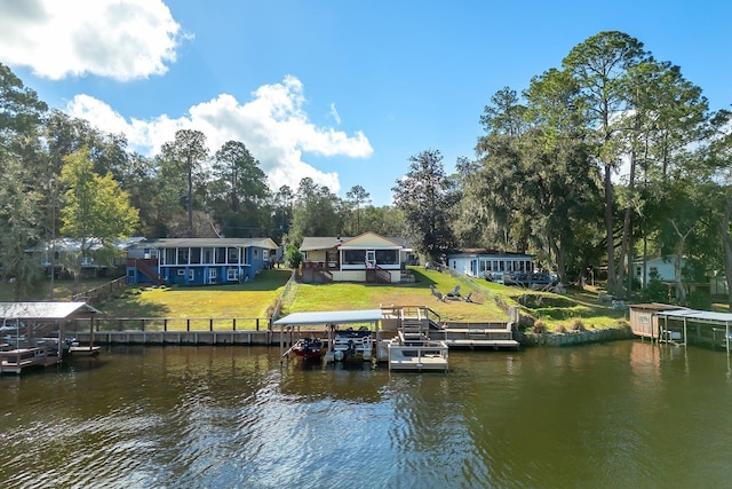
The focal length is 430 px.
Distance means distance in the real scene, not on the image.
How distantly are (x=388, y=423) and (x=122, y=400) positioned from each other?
10.0 meters

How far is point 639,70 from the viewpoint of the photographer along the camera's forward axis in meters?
32.6

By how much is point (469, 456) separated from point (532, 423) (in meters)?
3.26

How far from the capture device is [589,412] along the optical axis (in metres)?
14.6

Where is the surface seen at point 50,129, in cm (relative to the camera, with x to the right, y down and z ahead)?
(-3453, -1253, 4716)

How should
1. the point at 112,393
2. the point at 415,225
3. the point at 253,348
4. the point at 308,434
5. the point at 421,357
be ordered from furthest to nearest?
1. the point at 415,225
2. the point at 253,348
3. the point at 421,357
4. the point at 112,393
5. the point at 308,434

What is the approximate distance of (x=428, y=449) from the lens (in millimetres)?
12055

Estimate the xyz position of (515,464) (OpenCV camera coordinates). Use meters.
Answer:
(3.83, 5.64, 11.05)

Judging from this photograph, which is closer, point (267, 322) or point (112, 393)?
point (112, 393)

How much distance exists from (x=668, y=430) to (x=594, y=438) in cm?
258

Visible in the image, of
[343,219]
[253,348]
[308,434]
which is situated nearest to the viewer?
[308,434]

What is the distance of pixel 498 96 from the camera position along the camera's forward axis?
175 ft

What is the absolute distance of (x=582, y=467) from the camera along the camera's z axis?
10859mm

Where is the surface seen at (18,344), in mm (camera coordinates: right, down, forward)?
(-17900, 5131, 22188)

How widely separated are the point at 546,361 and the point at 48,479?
2031cm

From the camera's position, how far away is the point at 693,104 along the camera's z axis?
3288 cm

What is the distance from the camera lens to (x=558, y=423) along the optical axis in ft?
44.8

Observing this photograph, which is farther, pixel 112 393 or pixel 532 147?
pixel 532 147

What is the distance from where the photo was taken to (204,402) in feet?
51.8

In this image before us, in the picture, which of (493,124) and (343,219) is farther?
(343,219)

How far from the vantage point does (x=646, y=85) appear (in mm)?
33031

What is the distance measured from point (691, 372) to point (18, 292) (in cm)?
4122

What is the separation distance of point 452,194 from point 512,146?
594 inches
